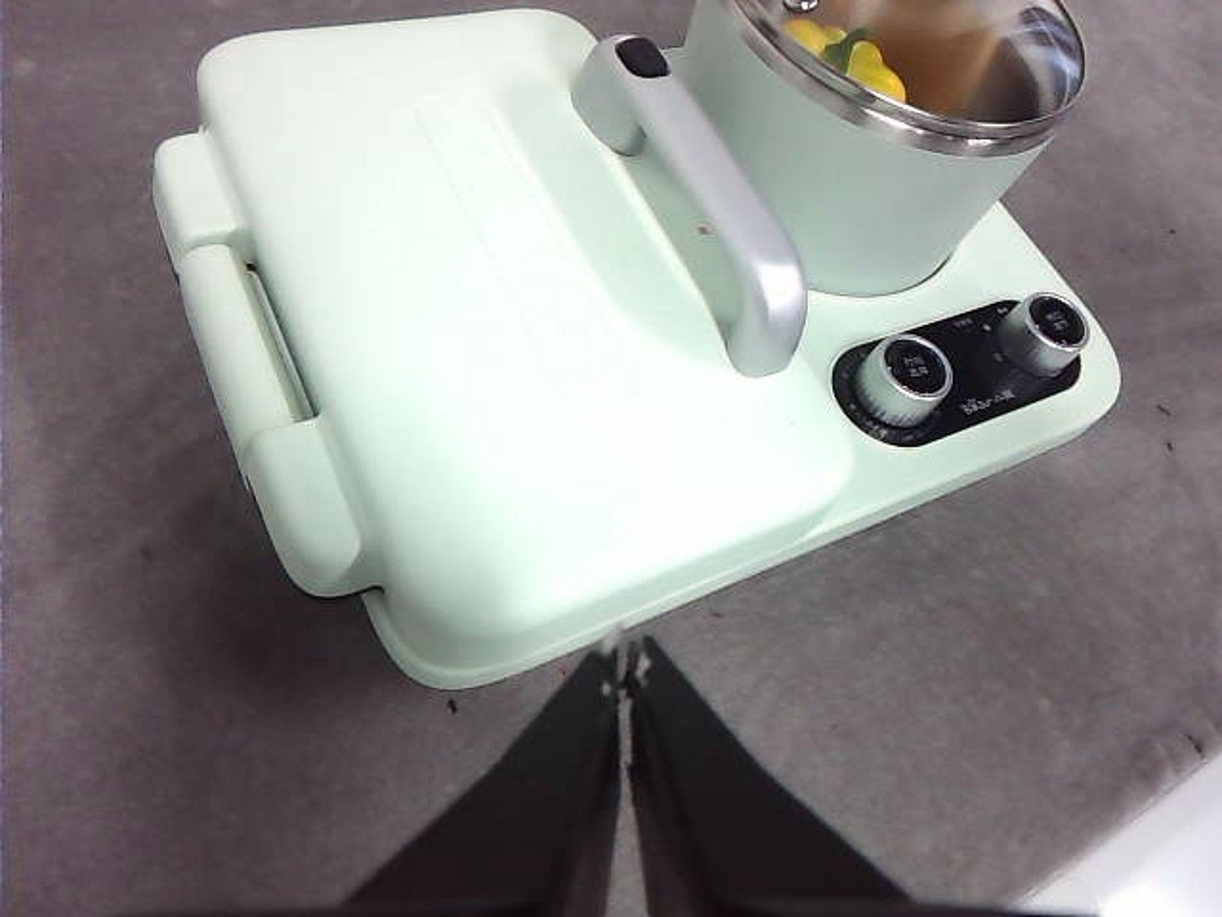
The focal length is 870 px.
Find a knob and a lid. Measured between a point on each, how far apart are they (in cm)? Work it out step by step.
Knob: at (905, 377), depth ≈ 33.9 cm
Lid: at (951, 75), depth ≈ 40.3 cm
Offset across the image ≈ 15.1 cm
Depth offset = 40.3 - 33.9 = 6.4 cm
Total distance = √(offset across the image² + depth offset²) = √(15.1² + 6.4²) = 16.4 cm
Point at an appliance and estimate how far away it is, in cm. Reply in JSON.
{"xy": [545, 390], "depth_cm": 28.0}
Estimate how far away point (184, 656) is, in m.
0.300
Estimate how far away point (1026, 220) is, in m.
0.533
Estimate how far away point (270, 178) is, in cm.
29.7
